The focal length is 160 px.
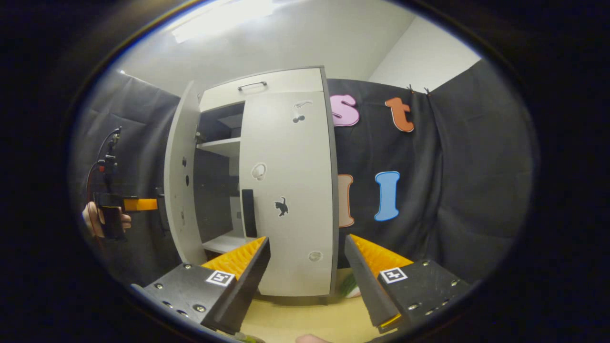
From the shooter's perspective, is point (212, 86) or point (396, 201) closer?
point (212, 86)

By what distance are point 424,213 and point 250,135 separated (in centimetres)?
107.5

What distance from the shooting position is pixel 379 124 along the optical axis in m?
0.766

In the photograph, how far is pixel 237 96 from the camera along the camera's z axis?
45.7 centimetres

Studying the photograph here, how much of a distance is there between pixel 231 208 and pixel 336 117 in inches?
31.43

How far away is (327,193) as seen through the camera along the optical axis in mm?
406

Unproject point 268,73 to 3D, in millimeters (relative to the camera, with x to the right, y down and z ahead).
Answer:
(-147, -457, 460)

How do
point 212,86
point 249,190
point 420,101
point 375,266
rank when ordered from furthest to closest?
point 420,101, point 212,86, point 249,190, point 375,266

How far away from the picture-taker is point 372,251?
106 millimetres

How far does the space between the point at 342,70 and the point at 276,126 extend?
7.316ft

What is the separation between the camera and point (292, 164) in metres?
0.413

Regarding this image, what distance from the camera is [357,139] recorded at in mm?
769

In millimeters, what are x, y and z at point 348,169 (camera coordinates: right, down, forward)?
(220, -32, 769)

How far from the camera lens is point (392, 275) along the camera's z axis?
0.200 ft

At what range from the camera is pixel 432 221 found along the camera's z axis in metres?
0.733

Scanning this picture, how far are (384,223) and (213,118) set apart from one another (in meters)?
1.094

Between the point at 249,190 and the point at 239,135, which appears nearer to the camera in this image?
the point at 249,190

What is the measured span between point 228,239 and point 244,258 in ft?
2.015

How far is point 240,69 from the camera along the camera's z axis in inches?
56.30

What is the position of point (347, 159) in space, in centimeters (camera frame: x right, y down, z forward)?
(21.6, -9.4, 77.0)

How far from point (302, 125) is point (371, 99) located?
651 millimetres

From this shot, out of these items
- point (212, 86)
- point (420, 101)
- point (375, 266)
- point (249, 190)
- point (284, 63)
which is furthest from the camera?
point (284, 63)
